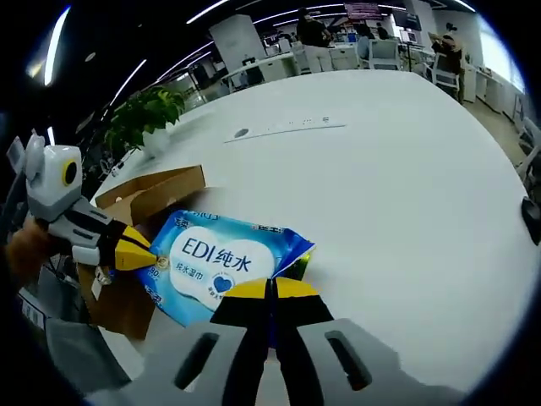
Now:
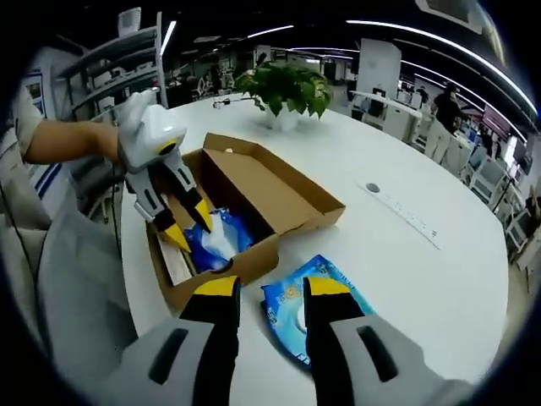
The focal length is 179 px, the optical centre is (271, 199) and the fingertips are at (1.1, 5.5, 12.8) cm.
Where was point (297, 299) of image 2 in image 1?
[168, 265]
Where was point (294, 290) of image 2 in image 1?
[164, 258]
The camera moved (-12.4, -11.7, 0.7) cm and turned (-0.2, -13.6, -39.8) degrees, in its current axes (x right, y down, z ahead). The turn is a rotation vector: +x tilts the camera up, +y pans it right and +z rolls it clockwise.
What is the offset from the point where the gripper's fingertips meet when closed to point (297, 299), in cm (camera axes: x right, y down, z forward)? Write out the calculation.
In image 1: (168, 265)
Lens distortion: too large to triangulate
Depth ~ 19.4 cm
Right of the camera ~ 3.2 cm
Down from the camera ~ 12.2 cm
From the fingertips = (right, down, depth) - fingertips = (3.2, 12.2, 19.4) - (1.1, 5.5, 12.8) = (2.1, 6.7, 6.6) cm
Between the fingers? no
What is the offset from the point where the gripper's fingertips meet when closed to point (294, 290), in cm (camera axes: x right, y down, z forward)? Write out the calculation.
In image 1: (164, 258)
Lens distortion: too large to triangulate
Depth ~ 20.1 cm
Right of the camera ~ 2.9 cm
Down from the camera ~ 11.3 cm
From the fingertips = (right, down, depth) - fingertips = (2.9, 11.3, 20.1) - (1.1, 5.5, 12.8) = (1.8, 5.8, 7.3) cm
Between the fingers? no
